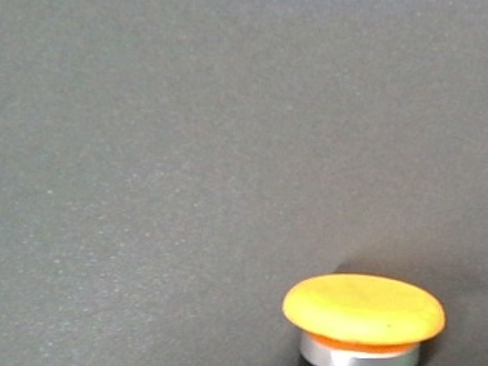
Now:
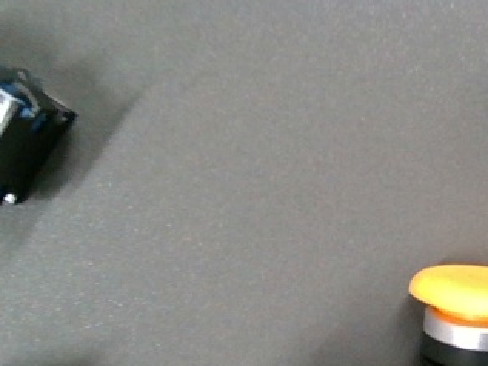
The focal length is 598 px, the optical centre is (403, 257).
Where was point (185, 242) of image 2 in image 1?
[23, 274]
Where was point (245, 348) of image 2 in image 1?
out of view
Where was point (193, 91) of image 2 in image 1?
[9, 112]
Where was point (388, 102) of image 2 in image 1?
[220, 107]
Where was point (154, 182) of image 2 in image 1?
out of view
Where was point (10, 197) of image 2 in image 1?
out of view
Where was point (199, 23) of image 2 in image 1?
[5, 38]
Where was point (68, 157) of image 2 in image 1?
out of view
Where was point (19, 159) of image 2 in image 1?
out of view
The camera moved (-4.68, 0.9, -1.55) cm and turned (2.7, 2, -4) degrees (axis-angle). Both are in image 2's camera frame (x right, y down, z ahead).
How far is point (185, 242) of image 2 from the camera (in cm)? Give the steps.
Match in image 1: (23, 274)
Lens distortion: small
Without the rotation = (23, 274) rotated by (-2.7, -2, 4) degrees = (-9, 275)
Disparity in x = -9 − 185 = -194 px
Pixels from centre = -9 − 403 = -412 px
Depth = (focal length × move right − pixels from centre × move ahead) ÷ disparity = (598 × (-4.68) − (-412) × (-1.55)) ÷ (-194) = (-2798.64 − 638.6) ÷ (-194) = -3437.24 ÷ (-194) = 17.7 cm
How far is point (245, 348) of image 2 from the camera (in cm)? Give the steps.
Match in image 1: out of view, so can't triangulate
Estimated depth ≈ 17.8 cm
